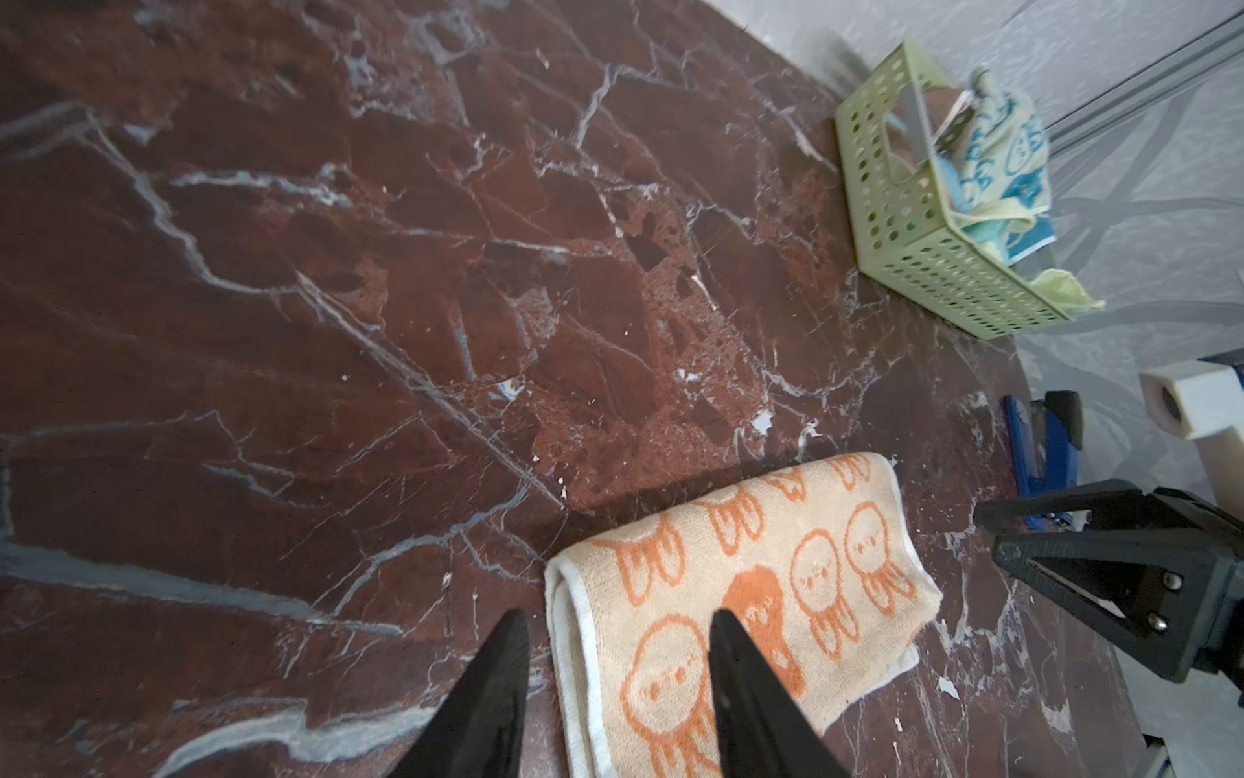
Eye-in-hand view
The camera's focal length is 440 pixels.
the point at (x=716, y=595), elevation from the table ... 1.7 centimetres
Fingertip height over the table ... 10.4 centimetres
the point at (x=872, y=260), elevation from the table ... 1.6 centimetres
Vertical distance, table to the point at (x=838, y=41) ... 2.3 centimetres
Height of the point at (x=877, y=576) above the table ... 1.7 centimetres
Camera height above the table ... 19.4 centimetres
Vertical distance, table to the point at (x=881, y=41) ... 4.7 centimetres
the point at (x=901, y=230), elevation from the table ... 4.6 centimetres
